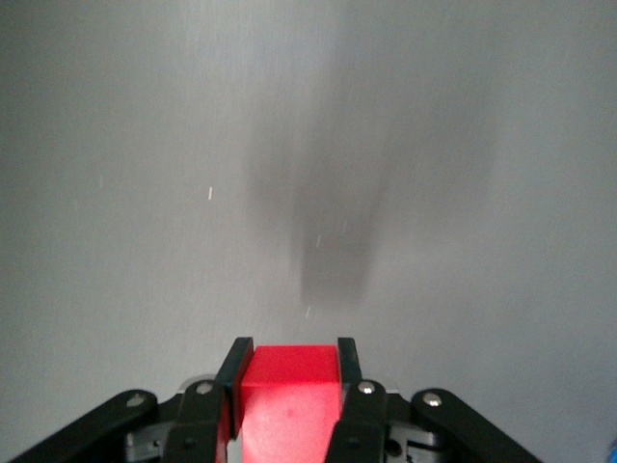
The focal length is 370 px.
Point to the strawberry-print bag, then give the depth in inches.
This photo doesn't show any strawberry-print bag.
Measure the red cube at column 287, row 395 to the point at column 221, row 402, straight line. Tell me briefly.
My estimate is 1.1 inches.
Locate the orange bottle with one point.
I can't see the orange bottle here.
Tell me if the point at column 337, row 94 is nearer to the camera than 5 inches.
no
Give an estimate of the distance between the point at column 123, row 434 and the point at column 294, row 291. Tell me briefly.
About 5.2 inches apart.
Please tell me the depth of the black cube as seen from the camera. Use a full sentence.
I can't tell, because I don't see any black cube.
